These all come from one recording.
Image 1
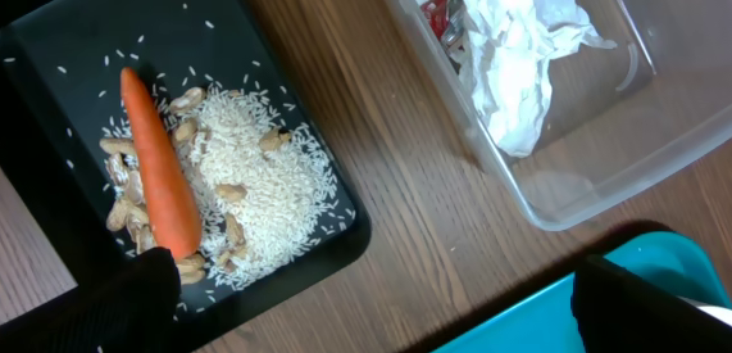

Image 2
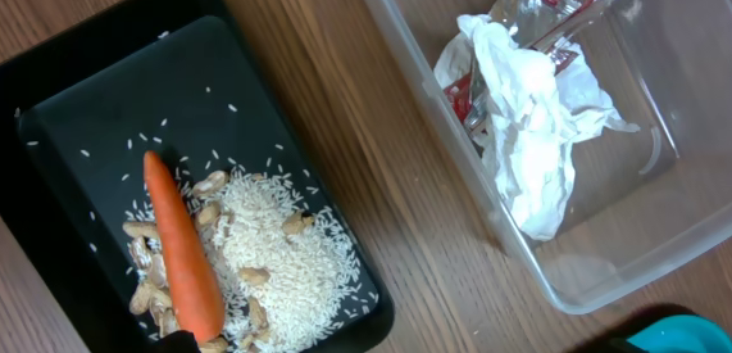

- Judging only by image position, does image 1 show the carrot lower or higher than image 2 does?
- higher
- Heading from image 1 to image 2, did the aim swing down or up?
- up
